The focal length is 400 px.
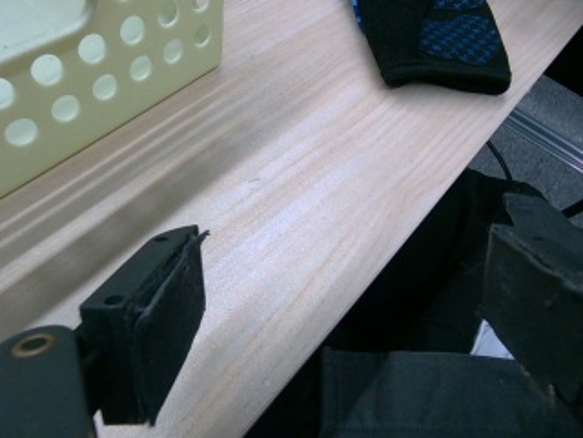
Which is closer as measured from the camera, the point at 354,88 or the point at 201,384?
the point at 201,384

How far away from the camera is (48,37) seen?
0.11 metres

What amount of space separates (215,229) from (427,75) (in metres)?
0.13

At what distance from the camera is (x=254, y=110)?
174 millimetres

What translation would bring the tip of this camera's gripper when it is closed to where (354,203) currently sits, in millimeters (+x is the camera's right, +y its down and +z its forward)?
(9, -14, 44)

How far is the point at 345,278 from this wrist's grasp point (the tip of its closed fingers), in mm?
30

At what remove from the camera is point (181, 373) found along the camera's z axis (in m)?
0.12

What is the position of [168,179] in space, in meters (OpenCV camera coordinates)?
(-0.045, -0.015, 0.149)

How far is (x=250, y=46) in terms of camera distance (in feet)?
0.64

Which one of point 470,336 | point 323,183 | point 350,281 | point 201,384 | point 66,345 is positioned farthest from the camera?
point 470,336

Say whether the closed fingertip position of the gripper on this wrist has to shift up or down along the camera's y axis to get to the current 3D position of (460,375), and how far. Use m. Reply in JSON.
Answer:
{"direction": "down", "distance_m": 0.072}

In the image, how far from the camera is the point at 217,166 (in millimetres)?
155

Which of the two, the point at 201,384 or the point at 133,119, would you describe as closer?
the point at 201,384

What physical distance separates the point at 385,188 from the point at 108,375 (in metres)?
0.12

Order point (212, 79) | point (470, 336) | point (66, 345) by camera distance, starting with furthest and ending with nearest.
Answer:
point (470, 336) > point (212, 79) > point (66, 345)

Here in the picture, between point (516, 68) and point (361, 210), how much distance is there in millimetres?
150

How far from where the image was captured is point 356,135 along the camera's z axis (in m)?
0.17

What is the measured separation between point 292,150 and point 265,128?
0.052 ft

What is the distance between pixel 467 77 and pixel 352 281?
0.13 metres

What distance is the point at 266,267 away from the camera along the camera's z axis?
137 millimetres

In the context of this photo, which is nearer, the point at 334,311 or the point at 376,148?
the point at 334,311

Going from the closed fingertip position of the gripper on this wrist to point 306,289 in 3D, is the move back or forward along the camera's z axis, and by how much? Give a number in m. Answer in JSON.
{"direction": "forward", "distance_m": 0.022}

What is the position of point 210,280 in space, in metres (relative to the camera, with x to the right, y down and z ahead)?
(-0.027, 0.020, 0.132)

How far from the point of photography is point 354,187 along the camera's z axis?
16.1 centimetres

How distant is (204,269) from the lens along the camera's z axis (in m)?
0.13

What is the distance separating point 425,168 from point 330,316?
0.270 ft

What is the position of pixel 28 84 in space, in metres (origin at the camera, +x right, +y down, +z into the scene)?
(-0.076, -0.039, 0.118)
